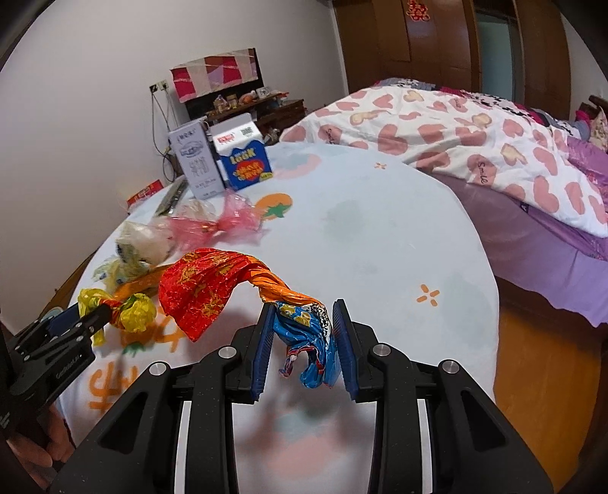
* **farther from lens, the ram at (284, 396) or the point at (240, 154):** Not visible.
